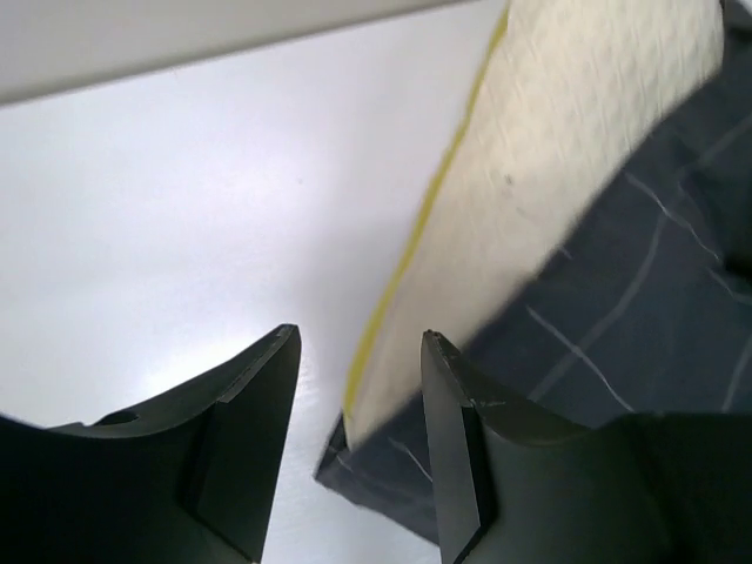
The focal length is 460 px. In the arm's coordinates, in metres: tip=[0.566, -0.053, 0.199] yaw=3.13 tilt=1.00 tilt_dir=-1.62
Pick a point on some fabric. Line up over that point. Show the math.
Fabric: at (583, 73)
Where the gripper would land: (353, 338)
Gap right in the picture ≈ 0.170 m
Gap up in the picture ≈ 0.199 m
Picture right, in the arm's axes = (cos(yaw), sin(yaw)) = (cos(3.13), sin(3.13)) = (-1.000, 0.012)
Picture up, in the arm's axes = (-sin(yaw), cos(yaw)) = (-0.012, -1.000)
Move = gap right * picture right + gap up * picture up = 0.170 * (-1.000, 0.012) + 0.199 * (-0.012, -1.000) = (-0.172, -0.197) m
Target = tip + move = (0.566, -0.053) + (-0.172, -0.197) = (0.394, -0.250) m
Length of the move = sqrt((-0.172)^2 + (-0.197)^2) = 0.262 m
Lined up before moving (within 0.02 m)? 0.262 >= 0.02, so no
